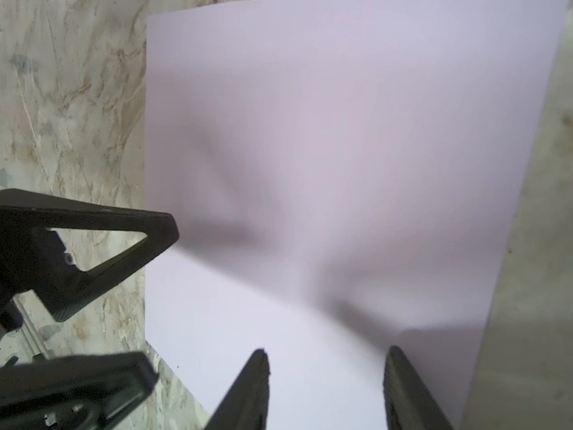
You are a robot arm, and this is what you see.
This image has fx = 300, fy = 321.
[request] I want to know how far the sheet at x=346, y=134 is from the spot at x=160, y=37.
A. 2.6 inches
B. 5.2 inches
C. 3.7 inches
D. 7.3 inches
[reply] B.
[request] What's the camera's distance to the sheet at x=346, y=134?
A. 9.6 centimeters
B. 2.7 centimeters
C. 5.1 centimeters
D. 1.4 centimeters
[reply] A.
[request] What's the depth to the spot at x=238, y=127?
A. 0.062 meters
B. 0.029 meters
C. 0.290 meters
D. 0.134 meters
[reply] D.
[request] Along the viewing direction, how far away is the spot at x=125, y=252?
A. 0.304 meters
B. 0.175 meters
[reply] B.
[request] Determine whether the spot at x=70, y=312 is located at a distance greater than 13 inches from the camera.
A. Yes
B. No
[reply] B.
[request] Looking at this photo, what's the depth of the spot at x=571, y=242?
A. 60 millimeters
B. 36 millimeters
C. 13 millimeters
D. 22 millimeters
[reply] A.
